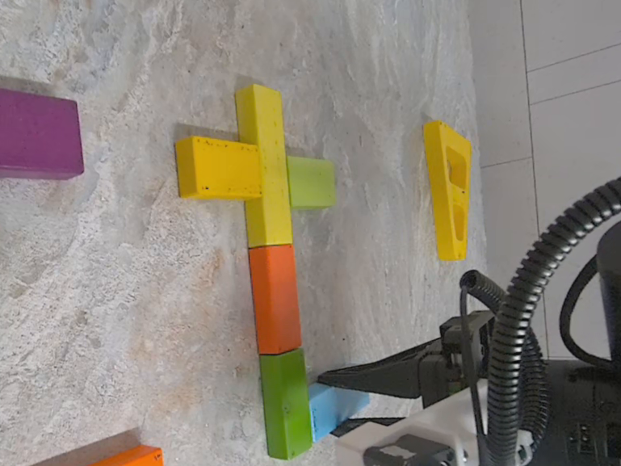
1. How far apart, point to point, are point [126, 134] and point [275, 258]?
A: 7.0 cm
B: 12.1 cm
B
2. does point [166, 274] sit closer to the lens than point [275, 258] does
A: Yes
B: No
A
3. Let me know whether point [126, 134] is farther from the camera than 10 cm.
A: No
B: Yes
B
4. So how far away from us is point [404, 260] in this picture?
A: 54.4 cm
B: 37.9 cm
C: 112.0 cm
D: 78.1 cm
A
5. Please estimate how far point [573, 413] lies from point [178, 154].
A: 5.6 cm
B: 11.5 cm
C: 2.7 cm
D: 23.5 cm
D
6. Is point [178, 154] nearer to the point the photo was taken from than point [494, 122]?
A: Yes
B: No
A
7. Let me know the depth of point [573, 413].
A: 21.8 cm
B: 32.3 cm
B
